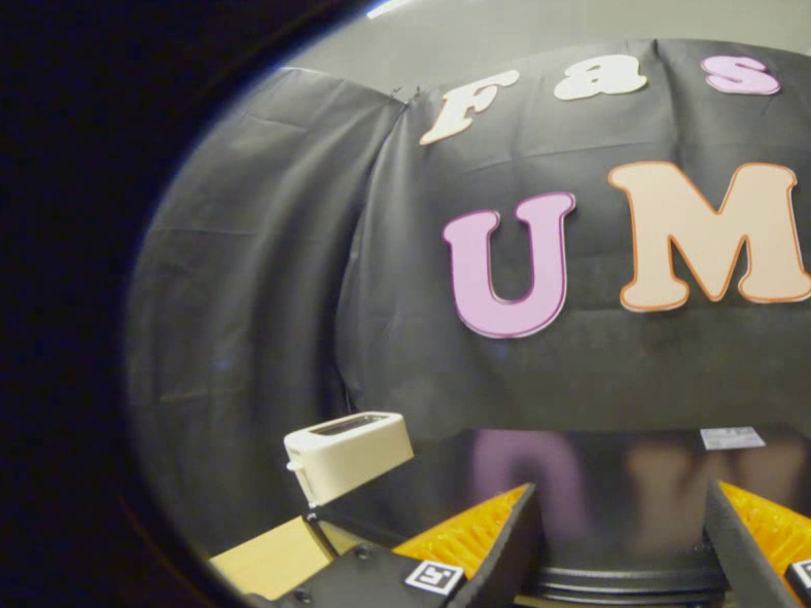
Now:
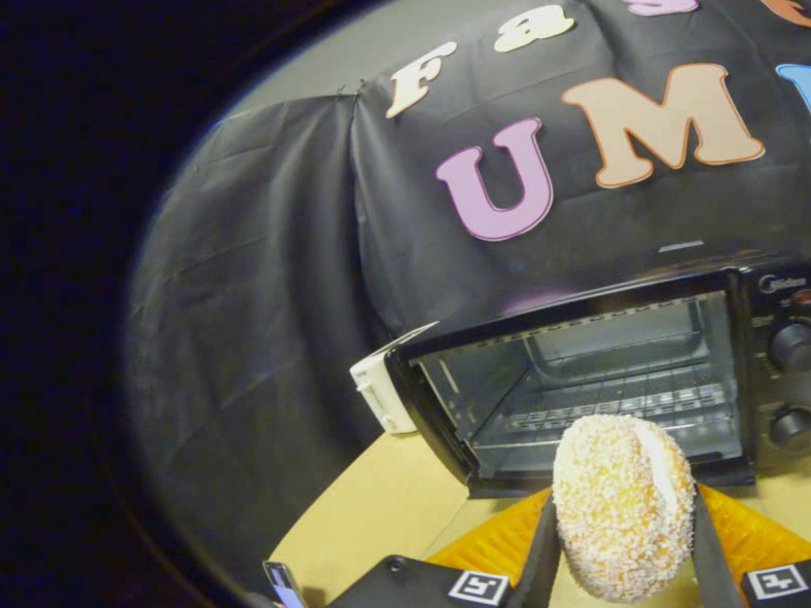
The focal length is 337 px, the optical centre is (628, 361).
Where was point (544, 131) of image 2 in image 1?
[577, 214]
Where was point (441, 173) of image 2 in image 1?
[448, 232]
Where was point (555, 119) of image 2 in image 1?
[593, 202]
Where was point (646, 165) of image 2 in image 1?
[682, 289]
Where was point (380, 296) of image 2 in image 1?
[346, 352]
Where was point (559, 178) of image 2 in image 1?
[576, 280]
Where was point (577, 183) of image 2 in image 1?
[596, 292]
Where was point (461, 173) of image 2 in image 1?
[470, 240]
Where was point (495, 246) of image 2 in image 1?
[484, 342]
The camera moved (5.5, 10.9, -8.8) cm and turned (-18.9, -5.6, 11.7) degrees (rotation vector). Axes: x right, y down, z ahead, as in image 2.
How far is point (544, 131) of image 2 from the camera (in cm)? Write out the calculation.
Match in image 1: (577, 214)
Lens distortion: too large to triangulate
Estimated depth ≈ 52.1 cm
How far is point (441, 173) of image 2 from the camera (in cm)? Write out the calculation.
Match in image 1: (448, 232)
Lens distortion: too large to triangulate
Estimated depth ≈ 59.4 cm
